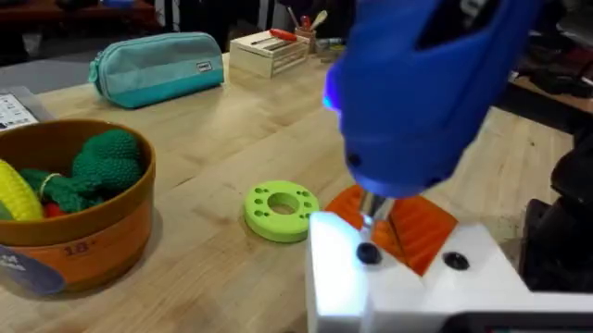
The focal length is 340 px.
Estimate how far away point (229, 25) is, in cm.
207.8
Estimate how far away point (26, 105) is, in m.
0.475
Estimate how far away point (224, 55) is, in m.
0.749
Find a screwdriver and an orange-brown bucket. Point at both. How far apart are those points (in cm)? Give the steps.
Screwdriver: pixel (417, 84), depth ≈ 8.4 cm
Orange-brown bucket: pixel (140, 186), depth ≈ 25.7 cm
Gap across the image ≈ 15.1 cm
Depth gap = 25.7 - 8.4 = 17.3 cm
Total distance = √(gap across the image² + depth gap²) = √(15.1² + 17.3²) = 23.0 cm
